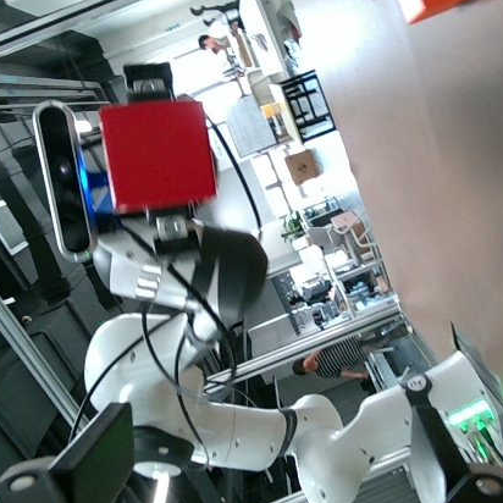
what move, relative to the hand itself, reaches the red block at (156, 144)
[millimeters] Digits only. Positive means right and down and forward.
(-86, -108, +157)
